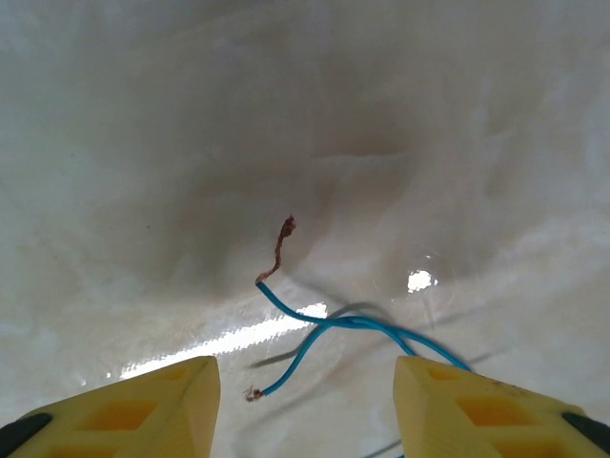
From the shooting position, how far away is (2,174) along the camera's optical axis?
0.310 ft

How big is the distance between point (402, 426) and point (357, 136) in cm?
7.1

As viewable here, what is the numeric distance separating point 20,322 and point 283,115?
9.8 centimetres

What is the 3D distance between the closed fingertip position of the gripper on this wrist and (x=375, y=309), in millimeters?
30

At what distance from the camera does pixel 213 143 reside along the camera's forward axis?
0.09 metres

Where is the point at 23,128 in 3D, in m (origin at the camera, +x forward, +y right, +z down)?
(0.091, -0.069, -0.026)

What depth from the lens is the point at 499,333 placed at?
0.12 metres

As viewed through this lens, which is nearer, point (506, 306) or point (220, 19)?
point (220, 19)

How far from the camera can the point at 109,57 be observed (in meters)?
0.09

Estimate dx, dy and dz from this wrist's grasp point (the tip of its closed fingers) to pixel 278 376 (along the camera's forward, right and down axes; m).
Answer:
(0.026, -0.009, 0.010)

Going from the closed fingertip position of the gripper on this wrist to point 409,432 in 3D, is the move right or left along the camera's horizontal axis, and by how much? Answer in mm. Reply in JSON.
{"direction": "right", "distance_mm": 23}

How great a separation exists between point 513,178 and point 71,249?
12.2 cm

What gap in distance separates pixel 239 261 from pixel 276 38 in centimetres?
5.7

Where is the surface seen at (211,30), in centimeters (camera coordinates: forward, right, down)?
(8.4, -2.1, -4.6)

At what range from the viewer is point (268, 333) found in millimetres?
114

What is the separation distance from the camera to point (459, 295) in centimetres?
11.1

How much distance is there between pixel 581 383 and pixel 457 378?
81 millimetres

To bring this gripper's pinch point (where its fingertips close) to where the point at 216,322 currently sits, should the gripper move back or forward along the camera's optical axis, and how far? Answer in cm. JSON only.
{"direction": "forward", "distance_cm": 1.9}

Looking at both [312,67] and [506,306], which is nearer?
[312,67]

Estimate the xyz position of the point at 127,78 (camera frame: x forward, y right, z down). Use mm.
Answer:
(87, -42, -36)

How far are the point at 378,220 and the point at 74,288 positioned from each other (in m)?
0.09

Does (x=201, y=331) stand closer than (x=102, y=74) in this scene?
No

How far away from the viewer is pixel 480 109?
3.66 inches

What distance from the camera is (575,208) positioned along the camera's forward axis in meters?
0.10

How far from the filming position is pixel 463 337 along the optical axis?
117 millimetres
